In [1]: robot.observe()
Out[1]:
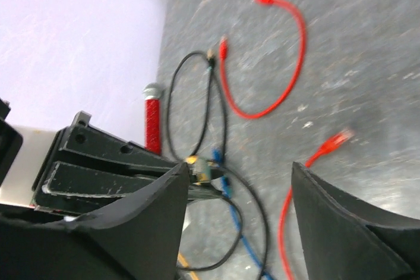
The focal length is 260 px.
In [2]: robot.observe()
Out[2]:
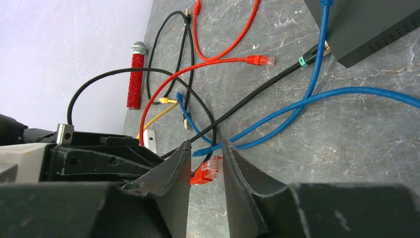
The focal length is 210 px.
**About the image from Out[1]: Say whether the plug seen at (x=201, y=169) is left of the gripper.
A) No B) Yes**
B) Yes

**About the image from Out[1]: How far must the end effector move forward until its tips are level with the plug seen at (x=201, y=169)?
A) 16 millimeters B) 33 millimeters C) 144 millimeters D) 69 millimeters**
A) 16 millimeters

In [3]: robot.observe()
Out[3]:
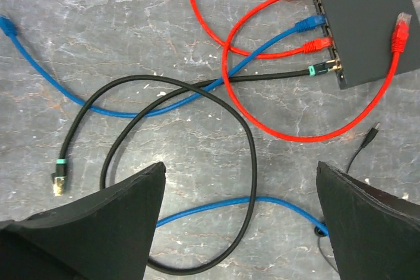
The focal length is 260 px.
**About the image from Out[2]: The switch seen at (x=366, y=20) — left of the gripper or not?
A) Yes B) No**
B) No

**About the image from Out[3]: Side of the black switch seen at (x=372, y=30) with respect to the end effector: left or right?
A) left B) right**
B) right

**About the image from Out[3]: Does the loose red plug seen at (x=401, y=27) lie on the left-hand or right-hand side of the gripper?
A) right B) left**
A) right

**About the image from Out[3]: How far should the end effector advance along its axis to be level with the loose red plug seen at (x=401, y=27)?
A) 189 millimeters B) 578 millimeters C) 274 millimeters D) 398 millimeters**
A) 189 millimeters

